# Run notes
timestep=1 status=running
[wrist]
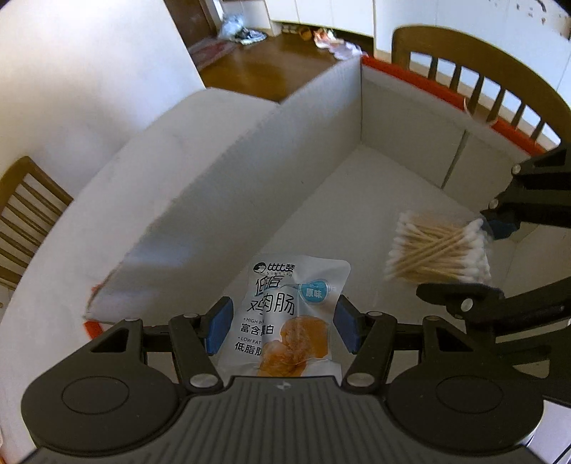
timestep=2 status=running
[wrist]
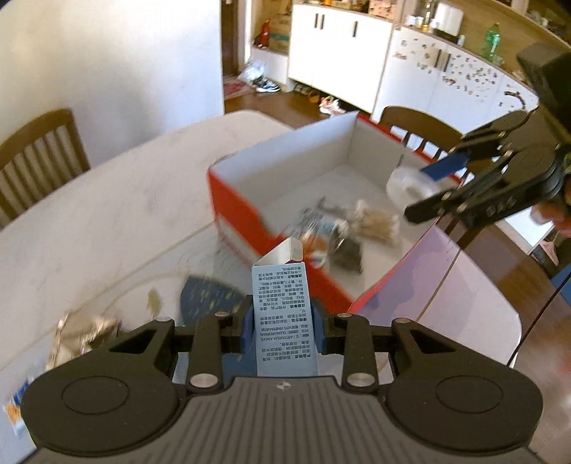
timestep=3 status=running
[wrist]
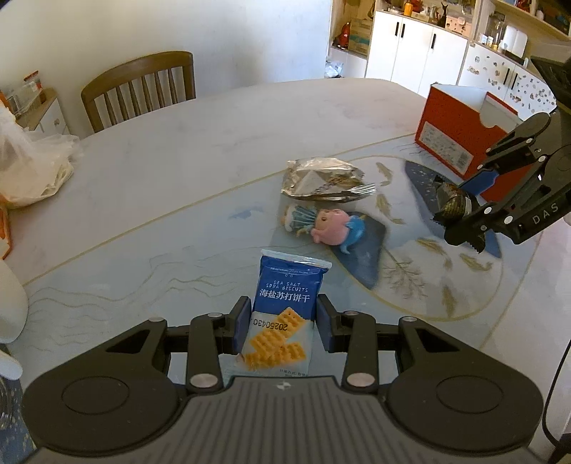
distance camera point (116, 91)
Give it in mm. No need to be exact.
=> 732 mm
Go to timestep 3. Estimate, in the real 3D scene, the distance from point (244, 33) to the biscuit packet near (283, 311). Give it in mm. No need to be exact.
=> 1188 mm
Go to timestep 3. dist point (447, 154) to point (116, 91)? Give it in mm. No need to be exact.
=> 1038 mm
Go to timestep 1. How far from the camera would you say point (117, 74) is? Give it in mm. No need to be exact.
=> 692 mm
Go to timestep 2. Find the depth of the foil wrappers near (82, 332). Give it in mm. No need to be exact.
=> 214 mm
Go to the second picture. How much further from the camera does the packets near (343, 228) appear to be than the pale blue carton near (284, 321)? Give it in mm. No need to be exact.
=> 227 mm
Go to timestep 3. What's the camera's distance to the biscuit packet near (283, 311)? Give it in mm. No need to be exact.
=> 129 mm
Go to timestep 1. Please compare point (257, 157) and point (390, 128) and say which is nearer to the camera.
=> point (257, 157)
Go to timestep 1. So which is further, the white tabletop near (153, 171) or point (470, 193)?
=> the white tabletop near (153, 171)
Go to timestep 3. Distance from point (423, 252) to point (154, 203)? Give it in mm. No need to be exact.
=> 293 mm
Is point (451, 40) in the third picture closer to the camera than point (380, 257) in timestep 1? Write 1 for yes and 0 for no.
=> 0
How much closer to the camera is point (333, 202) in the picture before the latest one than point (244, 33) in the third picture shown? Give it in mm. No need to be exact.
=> 480 mm
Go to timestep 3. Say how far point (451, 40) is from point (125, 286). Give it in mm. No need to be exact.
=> 2396 mm
